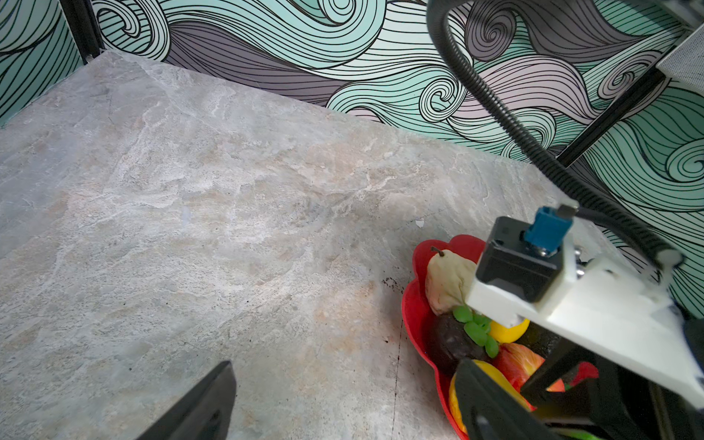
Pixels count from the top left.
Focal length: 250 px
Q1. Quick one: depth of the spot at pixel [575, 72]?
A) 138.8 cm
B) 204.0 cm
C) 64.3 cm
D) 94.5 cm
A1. C

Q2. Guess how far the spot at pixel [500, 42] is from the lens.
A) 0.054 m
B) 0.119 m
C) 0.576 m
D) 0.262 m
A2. C

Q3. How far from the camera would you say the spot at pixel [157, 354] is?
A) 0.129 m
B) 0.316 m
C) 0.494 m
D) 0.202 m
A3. D

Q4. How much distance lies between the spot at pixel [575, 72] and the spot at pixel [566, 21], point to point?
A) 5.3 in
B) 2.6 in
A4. A

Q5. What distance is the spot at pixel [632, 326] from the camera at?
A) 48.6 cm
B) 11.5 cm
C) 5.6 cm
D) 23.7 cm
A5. B

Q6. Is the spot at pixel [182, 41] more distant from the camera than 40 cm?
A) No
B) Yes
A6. B

